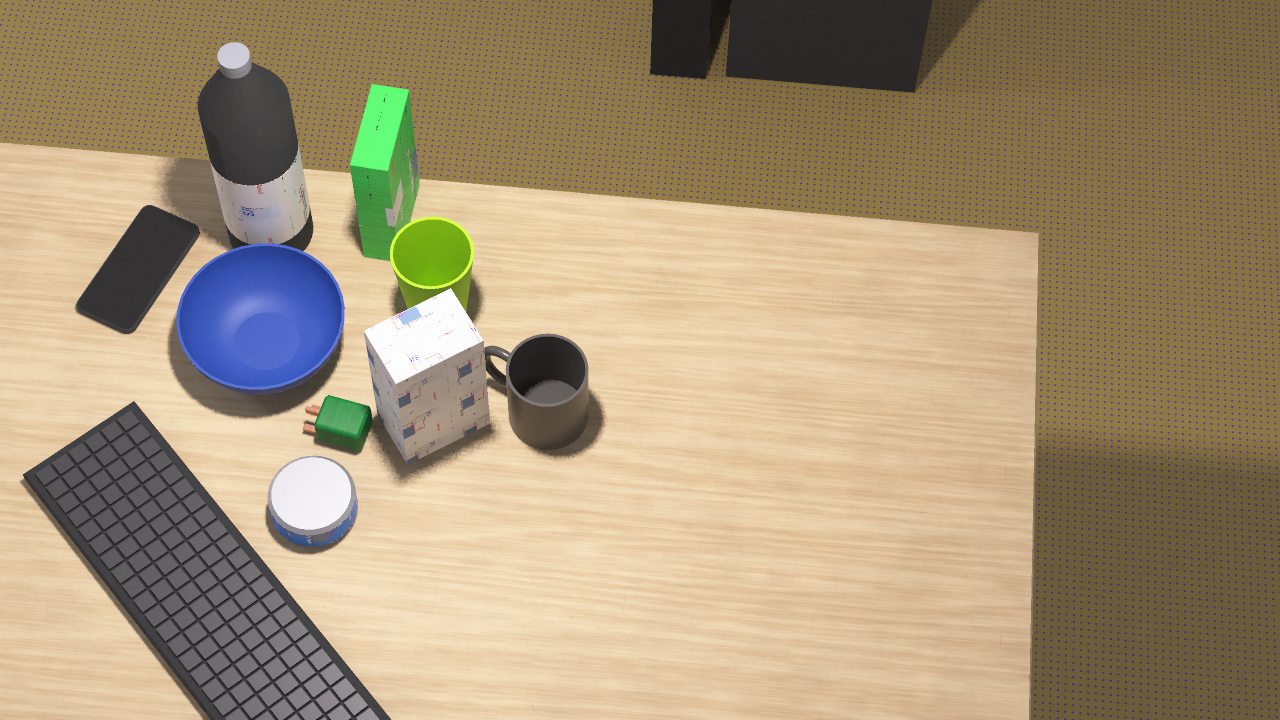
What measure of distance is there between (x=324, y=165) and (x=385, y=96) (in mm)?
1224

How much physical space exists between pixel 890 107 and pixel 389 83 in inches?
29.39

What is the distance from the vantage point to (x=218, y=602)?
94.90 inches

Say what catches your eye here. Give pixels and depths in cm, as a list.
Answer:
- phone [138, 269]: 259.3 cm
- keyboard [193, 579]: 242.4 cm

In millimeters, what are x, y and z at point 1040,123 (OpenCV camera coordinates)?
(594, -351, 3760)

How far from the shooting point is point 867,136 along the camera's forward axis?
3743 mm

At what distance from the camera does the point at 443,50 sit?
3.80m

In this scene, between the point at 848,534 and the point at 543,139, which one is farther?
the point at 543,139

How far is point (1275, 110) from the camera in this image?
148.72 inches

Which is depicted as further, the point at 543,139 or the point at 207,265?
the point at 543,139

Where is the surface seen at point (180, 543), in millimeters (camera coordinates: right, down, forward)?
(-443, 177, 2441)

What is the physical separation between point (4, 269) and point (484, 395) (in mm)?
533

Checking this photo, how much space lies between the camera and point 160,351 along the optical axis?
2557 millimetres

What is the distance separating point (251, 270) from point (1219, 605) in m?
1.49

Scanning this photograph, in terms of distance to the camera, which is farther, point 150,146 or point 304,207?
point 150,146

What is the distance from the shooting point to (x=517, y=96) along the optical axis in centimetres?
376.7

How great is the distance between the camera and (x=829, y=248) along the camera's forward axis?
8.622 feet

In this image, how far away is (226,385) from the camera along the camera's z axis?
2.48 meters
